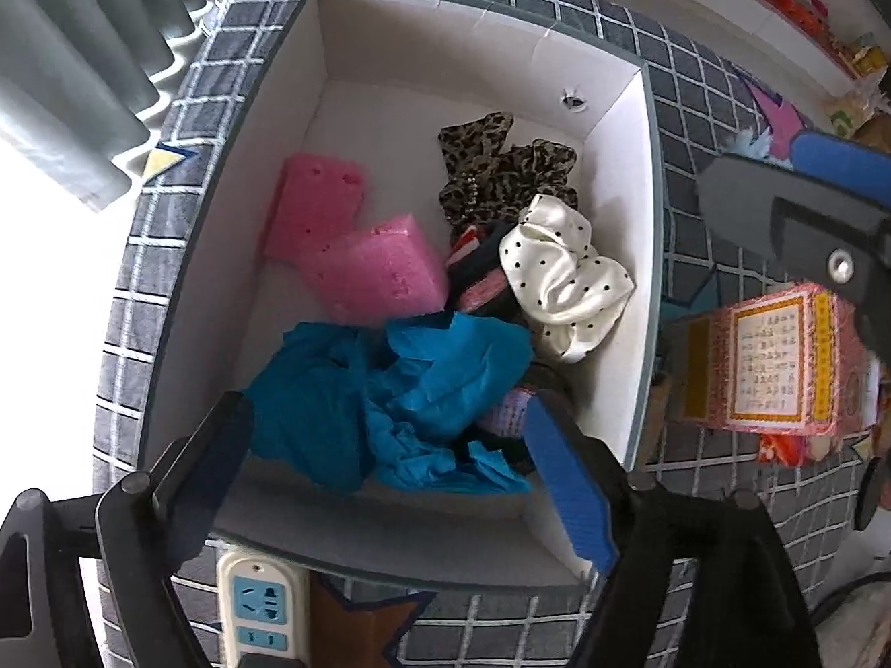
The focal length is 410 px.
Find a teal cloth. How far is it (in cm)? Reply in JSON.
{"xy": [350, 405], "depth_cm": 18.4}
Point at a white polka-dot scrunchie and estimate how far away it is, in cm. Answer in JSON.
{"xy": [571, 292], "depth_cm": 17.8}
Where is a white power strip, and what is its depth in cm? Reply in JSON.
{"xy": [261, 590], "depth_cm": 18.1}
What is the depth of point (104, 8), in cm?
57.2
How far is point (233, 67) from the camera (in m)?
0.275
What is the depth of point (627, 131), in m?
0.200
